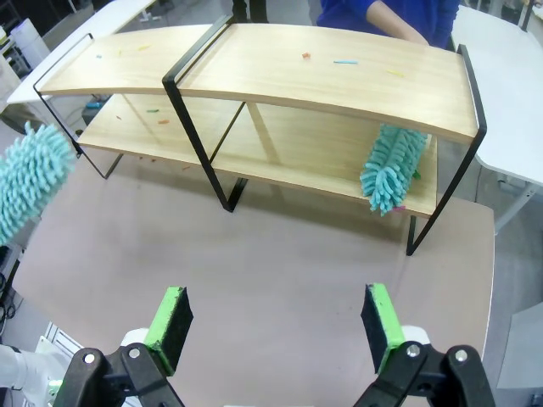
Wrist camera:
(1) What's the range from the camera to the spot at (x=394, y=103)?
(a) 3.9 centimetres (b) 16.2 centimetres (c) 8.0 centimetres (d) 33.0 centimetres
Solution: (d)
(2) farther from camera: the spot at (x=412, y=242) or the spot at (x=390, y=323)?
(a) the spot at (x=390, y=323) (b) the spot at (x=412, y=242)
Solution: (b)
(3) The spot at (x=176, y=104) vs the spot at (x=266, y=264): is the first one nearer the camera?
(a) No (b) Yes
Solution: (b)
(4) Is the spot at (x=273, y=181) in front of the spot at (x=327, y=242), as seen from the camera?
(a) Yes (b) No
Solution: (a)
